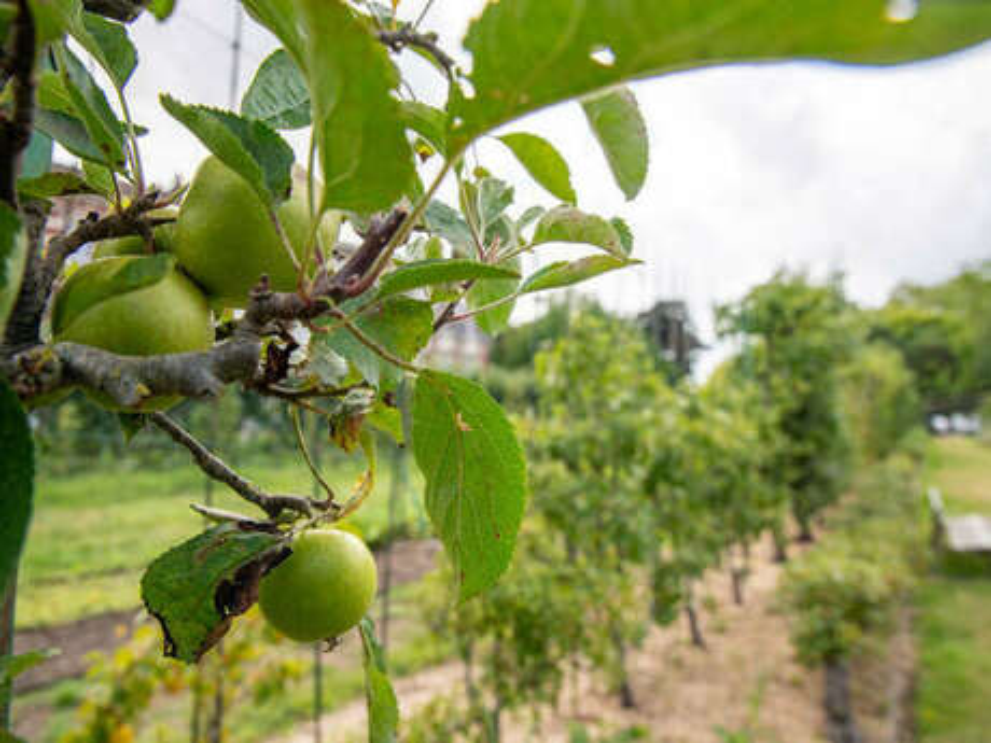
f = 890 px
Q: How far from the camera would you say the green apple at 240,235 is in millimetres? Number only.
A: 357
Q: What's the depth of the green leaf at 468,477 in this frame in millimetres? Number only.
A: 382
Q: How far back from the lens is the surface at 640,24 in millimetres? Number only.
A: 325
Q: Depth to the surface at 330,33, please. I need it in millimetres. Number only.
A: 336
